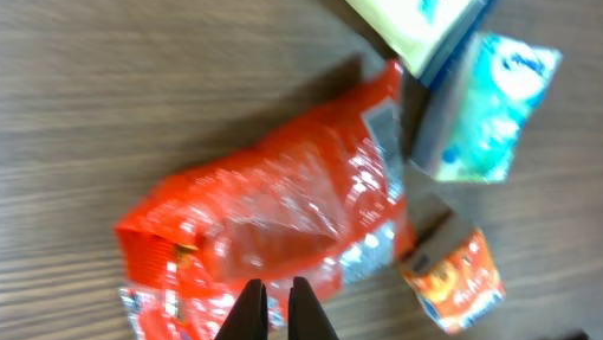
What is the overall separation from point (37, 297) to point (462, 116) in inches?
8.33

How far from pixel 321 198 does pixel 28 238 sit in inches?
4.78

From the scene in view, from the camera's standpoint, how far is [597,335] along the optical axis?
46.3 cm

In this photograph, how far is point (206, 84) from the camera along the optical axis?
15.4 cm

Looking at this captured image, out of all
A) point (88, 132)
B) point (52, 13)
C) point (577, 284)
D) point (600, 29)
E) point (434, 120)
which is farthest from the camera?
point (577, 284)

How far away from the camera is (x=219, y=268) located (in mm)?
151

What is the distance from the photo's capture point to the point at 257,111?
16.8 centimetres

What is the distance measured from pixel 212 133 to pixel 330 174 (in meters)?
0.05

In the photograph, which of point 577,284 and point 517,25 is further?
point 577,284

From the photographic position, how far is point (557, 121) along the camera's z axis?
0.26m

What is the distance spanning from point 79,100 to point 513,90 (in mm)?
185

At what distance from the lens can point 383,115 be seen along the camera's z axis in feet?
0.53

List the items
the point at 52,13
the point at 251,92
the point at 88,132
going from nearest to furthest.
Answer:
the point at 52,13 → the point at 88,132 → the point at 251,92

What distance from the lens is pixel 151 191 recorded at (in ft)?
0.54

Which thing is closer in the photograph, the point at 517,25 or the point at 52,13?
the point at 52,13

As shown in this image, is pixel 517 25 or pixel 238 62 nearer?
pixel 238 62

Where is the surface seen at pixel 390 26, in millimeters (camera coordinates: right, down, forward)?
(36, -58, 155)

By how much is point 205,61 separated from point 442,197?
6.61 inches

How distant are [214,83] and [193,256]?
7.0 centimetres

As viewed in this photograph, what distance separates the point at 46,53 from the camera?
4.97 inches

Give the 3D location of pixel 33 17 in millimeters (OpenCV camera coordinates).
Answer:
(-89, -51, 120)

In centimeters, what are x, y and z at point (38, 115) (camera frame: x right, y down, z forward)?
(-9.6, -2.0, 13.3)

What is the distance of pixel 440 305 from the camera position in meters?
0.24
